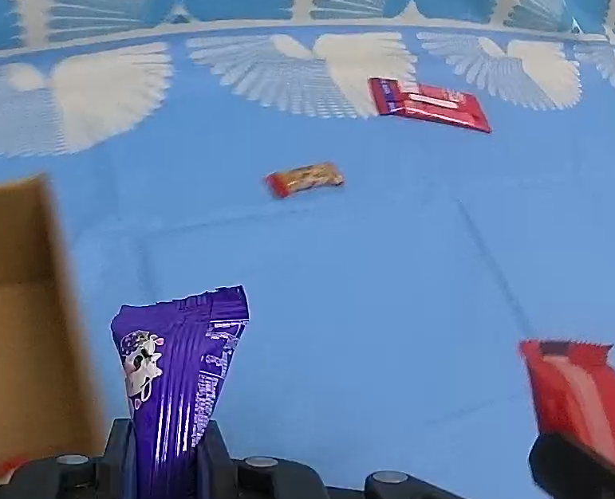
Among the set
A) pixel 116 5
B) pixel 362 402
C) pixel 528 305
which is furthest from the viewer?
pixel 116 5

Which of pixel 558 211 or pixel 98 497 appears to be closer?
pixel 98 497

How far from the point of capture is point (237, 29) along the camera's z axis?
2.121 ft

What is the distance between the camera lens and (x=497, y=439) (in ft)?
1.393

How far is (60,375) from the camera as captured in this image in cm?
35.5

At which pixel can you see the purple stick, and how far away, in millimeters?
(175,395), 135 millimeters

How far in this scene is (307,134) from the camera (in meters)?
0.587

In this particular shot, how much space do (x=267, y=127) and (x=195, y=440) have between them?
1.579ft

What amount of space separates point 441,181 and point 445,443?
0.891ft

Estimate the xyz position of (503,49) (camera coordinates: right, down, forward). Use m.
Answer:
(0.288, -0.280, 0.778)

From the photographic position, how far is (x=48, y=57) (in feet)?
1.859

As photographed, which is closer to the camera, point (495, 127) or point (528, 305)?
point (528, 305)

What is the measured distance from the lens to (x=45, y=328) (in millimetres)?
373

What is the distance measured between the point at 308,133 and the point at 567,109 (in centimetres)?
39.2

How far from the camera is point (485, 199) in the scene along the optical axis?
586mm

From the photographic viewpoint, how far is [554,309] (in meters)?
0.516

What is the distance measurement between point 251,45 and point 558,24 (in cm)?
49.5

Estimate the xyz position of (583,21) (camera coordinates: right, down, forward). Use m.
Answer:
(0.463, -0.363, 0.838)
